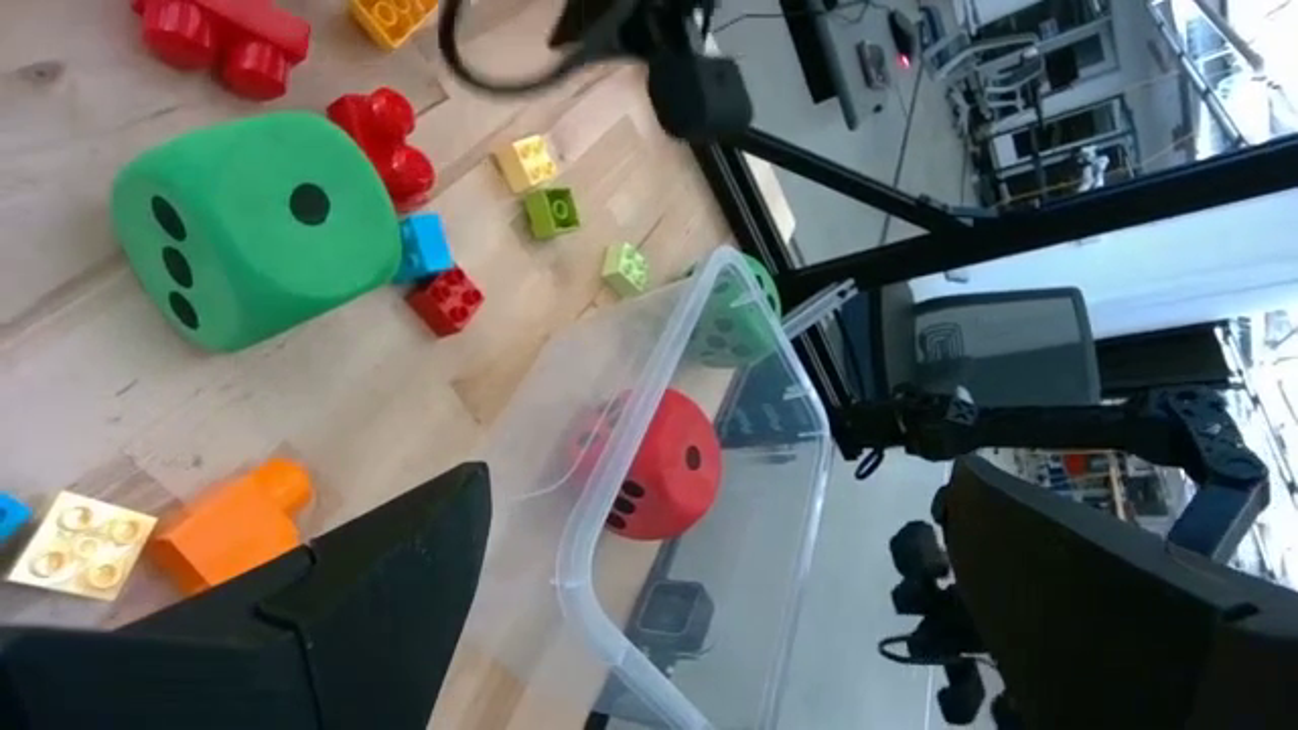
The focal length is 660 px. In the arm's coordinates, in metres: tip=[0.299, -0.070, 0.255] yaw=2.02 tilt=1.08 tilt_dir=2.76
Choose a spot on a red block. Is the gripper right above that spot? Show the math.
Red block: at (372, 114)
Where the gripper would land: (160, 528)
Error right in the image: about 0.056 m
Error up in the image: about 0.217 m
Image right, in the arm's axes = (cos(yaw), sin(yaw)) = (cos(2.02), sin(2.02)) = (-0.434, 0.901)
Image up, in the arm's axes = (-sin(yaw), cos(yaw)) = (-0.901, -0.434)
Move = error right * image right + error up * image up = 0.056 * (-0.434, 0.901) + 0.217 * (-0.901, -0.434) = (-0.220, -0.044) m
Target = tip + move = (0.299, -0.070) + (-0.220, -0.044) = (0.079, -0.114) m
Length of the move = sqrt((-0.220)^2 + (-0.044)^2) = 0.224 m
Lined up (within 0.02 m)? 0.224 >= 0.02, so no
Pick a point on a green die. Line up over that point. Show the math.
Green die: at (254, 215)
Where the gripper would land: (160, 528)
Error right in the image: about -0.007 m, ignoring height (the point only appears right of the landing spot because of the viewpoint)
Error up in the image: about 0.111 m
Image right, in the arm's axes = (cos(yaw), sin(yaw)) = (cos(2.02), sin(2.02)) = (-0.434, 0.901)
Image up, in the arm's axes = (-sin(yaw), cos(yaw)) = (-0.901, -0.434)
Move = error right * image right + error up * image up = -0.007 * (-0.434, 0.901) + 0.111 * (-0.901, -0.434) = (-0.097, -0.054) m
Target = tip + move = (0.299, -0.070) + (-0.097, -0.054) = (0.202, -0.124) m
Length of the move = sqrt((-0.097)^2 + (-0.054)^2) = 0.111 m
Lined up already (within 0.02 m)? 0.111 >= 0.02, so no
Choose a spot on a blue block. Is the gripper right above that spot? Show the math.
Blue block: at (426, 252)
Where the gripper would land: (160, 528)
Error right in the image: about 0.097 m
Error up in the image: about 0.152 m
Image right, in the arm's axes = (cos(yaw), sin(yaw)) = (cos(2.02), sin(2.02)) = (-0.434, 0.901)
Image up, in the arm's axes = (-sin(yaw), cos(yaw)) = (-0.901, -0.434)
Move = error right * image right + error up * image up = 0.097 * (-0.434, 0.901) + 0.152 * (-0.901, -0.434) = (-0.179, 0.021) m
Target = tip + move = (0.299, -0.070) + (-0.179, 0.021) = (0.120, -0.049) m
Length of the move = sqrt((-0.179)^2 + 0.021^2) = 0.180 m
Lined up (within 0.02 m)? 0.180 >= 0.02, so no
